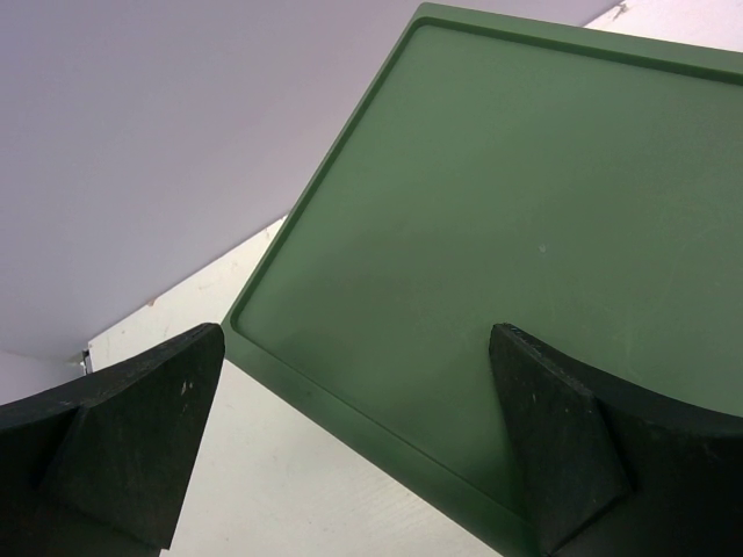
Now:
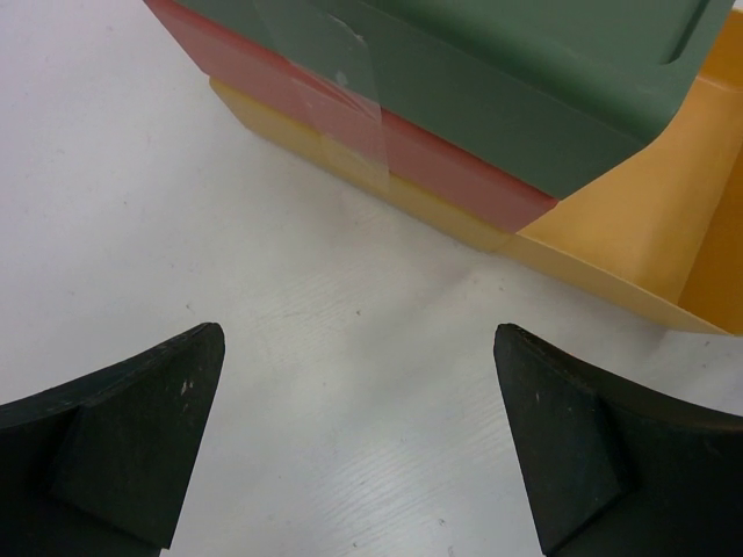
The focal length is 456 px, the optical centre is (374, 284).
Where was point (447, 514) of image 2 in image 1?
out of view
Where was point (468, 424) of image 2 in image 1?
out of view
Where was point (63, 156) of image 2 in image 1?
[233, 409]
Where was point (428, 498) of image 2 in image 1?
out of view
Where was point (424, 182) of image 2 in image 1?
hidden
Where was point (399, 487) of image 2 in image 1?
out of view
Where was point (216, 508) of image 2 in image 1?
out of view
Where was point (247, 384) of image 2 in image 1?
out of view
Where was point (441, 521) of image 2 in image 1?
out of view
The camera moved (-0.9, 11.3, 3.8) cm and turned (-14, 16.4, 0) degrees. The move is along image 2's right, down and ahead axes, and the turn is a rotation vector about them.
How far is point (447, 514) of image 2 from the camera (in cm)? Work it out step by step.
In image 1: out of view, so can't triangulate
Estimated depth ≈ 30.7 cm
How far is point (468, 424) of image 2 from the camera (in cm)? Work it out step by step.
In image 1: out of view, so can't triangulate
Estimated depth ≈ 31.0 cm
